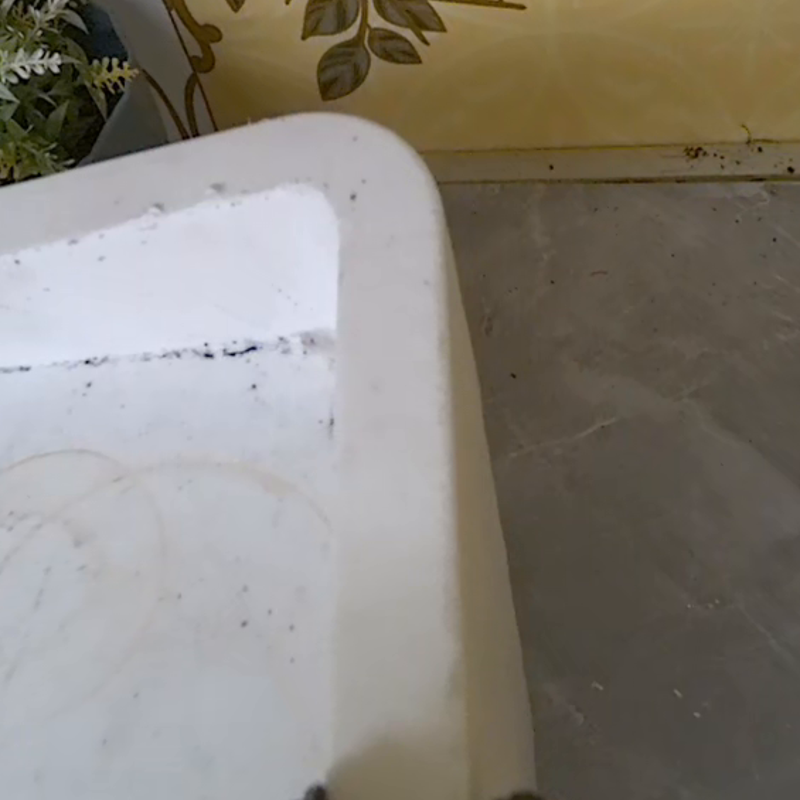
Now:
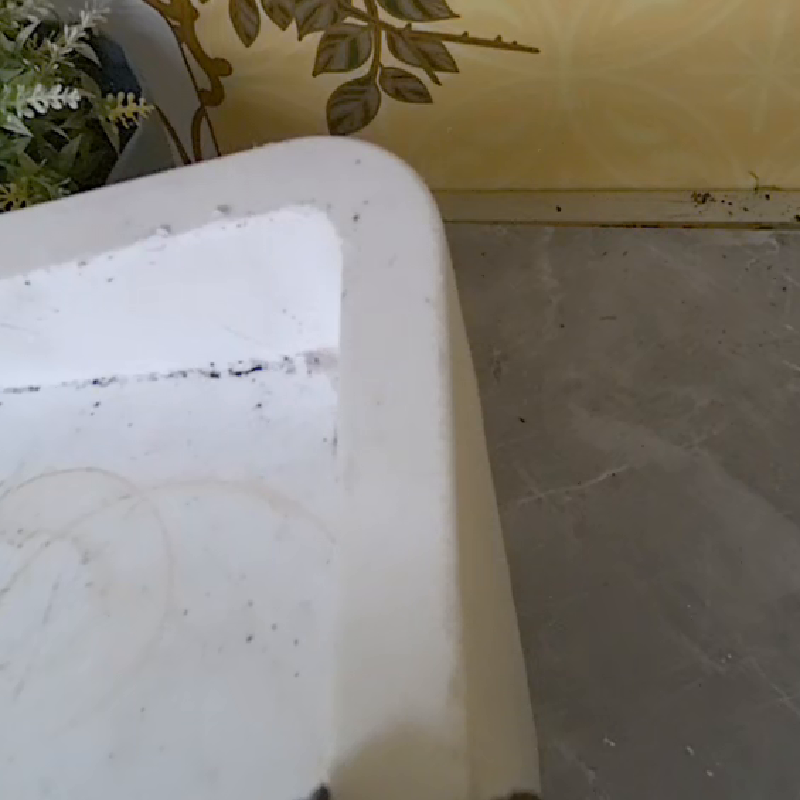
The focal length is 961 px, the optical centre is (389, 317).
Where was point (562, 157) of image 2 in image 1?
[553, 115]
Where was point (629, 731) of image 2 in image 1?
[616, 674]
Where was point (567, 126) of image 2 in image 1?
[556, 83]
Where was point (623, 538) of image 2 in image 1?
[611, 488]
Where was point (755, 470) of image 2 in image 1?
[743, 419]
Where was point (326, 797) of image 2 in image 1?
on the gripper
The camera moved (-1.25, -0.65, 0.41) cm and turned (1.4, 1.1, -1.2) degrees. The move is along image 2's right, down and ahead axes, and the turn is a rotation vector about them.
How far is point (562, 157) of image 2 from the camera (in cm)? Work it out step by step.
Same point in image 1: (553, 115)
Lens distortion: small, but non-square pixels can throw off triangulation
Depth by eye: about 48.5 cm
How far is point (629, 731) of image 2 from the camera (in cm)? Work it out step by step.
Same point in image 1: (616, 674)
Lens distortion: small, but non-square pixels can throw off triangulation
Depth by eye: about 33.9 cm
